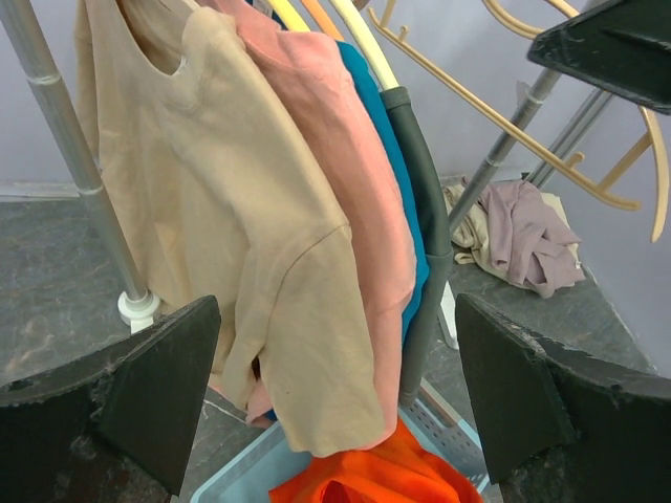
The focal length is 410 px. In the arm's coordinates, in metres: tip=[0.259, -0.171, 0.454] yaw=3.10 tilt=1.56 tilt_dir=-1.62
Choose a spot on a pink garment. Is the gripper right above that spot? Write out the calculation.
Pink garment: pixel (301, 67)
Where the gripper would land: (256, 491)
Gap right in the image ≈ -0.021 m, after correcting for the viewing angle (in raw pixels, the point is right of the landing spot)
Gap up in the image ≈ 0.148 m
Image right, in the arm's axes = (cos(yaw), sin(yaw)) = (cos(3.10), sin(3.10)) = (-0.999, 0.042)
Image up, in the arm's axes = (-sin(yaw), cos(yaw)) = (-0.042, -0.999)
Move = gap right × image right + gap up × image up = -0.021 × (-0.999, 0.042) + 0.148 × (-0.042, -0.999) = (0.015, -0.149) m
Goal = tip + move = (0.259, -0.171) + (0.015, -0.149) = (0.274, -0.320) m
Length of the move = √(0.015² + (-0.149)²) = 0.150 m
Lined up (within 0.02 m)? 0.150 ≥ 0.02, so no
